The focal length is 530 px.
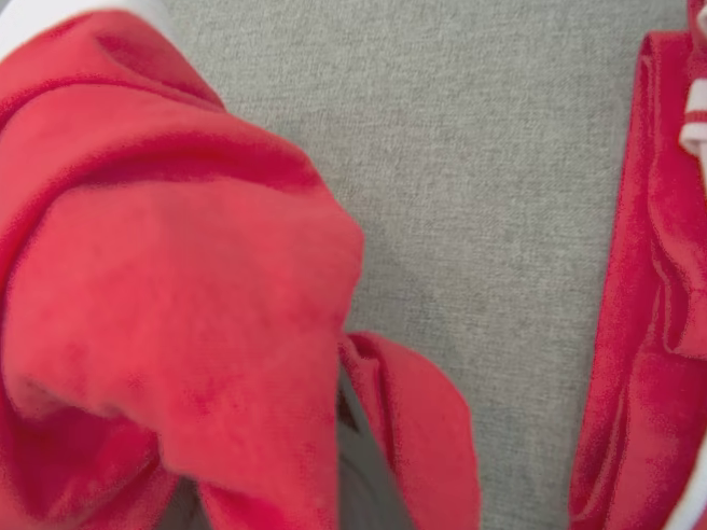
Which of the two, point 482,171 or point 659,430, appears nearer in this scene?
point 659,430

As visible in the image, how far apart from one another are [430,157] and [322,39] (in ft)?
0.214

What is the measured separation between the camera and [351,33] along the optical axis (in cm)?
19.8

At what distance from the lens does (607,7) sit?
0.571 ft

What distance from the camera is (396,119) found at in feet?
0.599

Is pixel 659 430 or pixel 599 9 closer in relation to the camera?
pixel 659 430

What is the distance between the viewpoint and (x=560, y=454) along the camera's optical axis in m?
0.144

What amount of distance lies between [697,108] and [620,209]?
2.8 cm

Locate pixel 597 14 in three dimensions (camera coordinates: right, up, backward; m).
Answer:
(0.071, 0.074, -0.174)

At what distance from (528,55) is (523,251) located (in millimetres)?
62

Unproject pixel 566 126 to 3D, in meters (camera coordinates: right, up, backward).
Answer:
(0.060, 0.039, -0.167)

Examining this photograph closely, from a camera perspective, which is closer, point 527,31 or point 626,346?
point 626,346

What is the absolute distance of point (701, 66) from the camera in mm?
146

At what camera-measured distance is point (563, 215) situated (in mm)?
161

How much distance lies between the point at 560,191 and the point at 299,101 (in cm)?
9.2

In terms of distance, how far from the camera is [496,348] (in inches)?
6.12

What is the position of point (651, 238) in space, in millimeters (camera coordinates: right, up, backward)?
(75, 6, -148)

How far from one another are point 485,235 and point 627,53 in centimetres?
6.5

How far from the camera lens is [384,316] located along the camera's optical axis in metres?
0.166

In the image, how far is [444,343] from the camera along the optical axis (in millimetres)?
159

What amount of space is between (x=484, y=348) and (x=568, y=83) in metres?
0.082
